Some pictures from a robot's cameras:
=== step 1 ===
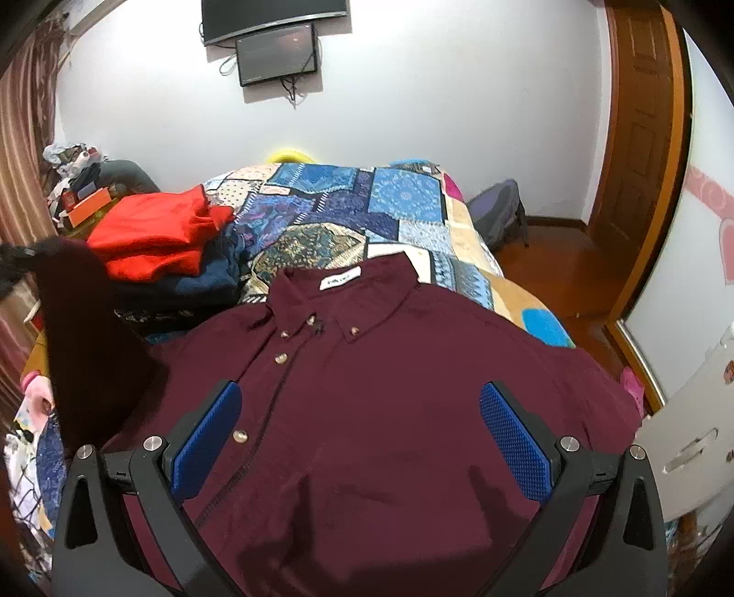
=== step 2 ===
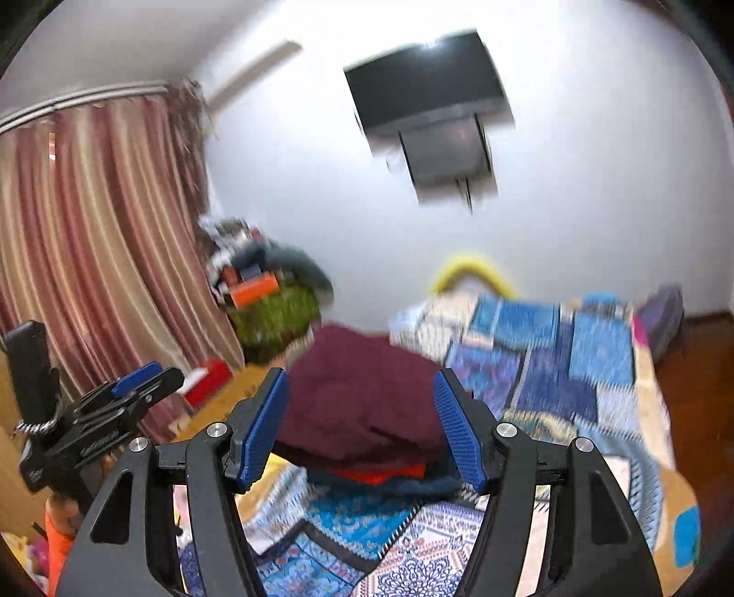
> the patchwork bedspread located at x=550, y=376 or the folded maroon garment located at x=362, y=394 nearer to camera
the folded maroon garment
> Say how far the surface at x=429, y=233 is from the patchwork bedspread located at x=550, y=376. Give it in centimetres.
109cm
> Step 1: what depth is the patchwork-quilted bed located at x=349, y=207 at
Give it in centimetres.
68cm
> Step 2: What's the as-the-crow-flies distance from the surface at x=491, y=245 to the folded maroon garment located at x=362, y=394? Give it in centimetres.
127cm
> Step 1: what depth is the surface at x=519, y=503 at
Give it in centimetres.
12cm
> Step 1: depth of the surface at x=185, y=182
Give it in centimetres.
138cm
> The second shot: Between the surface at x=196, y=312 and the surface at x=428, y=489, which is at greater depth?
the surface at x=196, y=312
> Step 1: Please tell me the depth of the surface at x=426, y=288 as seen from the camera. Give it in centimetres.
33cm
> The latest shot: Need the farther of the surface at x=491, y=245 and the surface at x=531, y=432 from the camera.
the surface at x=491, y=245
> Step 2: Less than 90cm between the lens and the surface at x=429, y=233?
no
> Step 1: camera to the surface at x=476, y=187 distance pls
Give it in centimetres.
155cm
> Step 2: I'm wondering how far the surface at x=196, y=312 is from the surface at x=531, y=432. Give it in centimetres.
185cm
